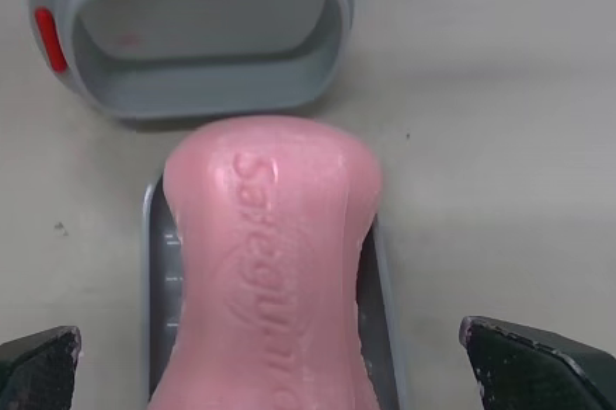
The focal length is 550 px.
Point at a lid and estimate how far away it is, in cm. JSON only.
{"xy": [261, 54], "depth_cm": 14.7}
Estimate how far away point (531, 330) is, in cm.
8.6
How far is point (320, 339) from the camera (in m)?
0.105
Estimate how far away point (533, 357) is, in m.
0.078
